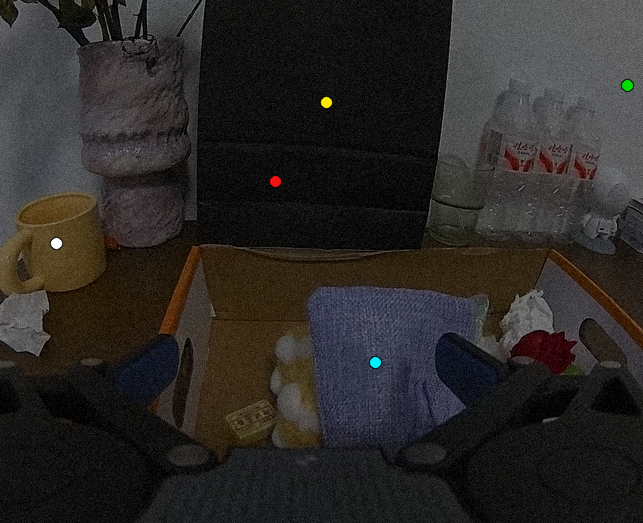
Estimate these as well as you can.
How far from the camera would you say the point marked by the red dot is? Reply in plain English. The distance from the camera to the point marked by the red dot comes out to 417 mm.
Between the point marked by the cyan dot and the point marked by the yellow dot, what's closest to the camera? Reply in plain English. Of the two, the point marked by the cyan dot and the point marked by the yellow dot, the one nearest the camera is the point marked by the cyan dot.
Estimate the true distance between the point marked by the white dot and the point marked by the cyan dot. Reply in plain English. The point marked by the white dot and the point marked by the cyan dot sit about 319 mm from each other.
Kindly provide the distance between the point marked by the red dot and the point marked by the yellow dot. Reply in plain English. The 3D distance between the point marked by the red dot and the point marked by the yellow dot comes to 98 mm.
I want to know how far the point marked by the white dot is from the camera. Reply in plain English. The distance from the camera to the point marked by the white dot is 328 mm.
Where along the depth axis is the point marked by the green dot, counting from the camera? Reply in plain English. The distance between the lens and the point marked by the green dot is 482 mm.
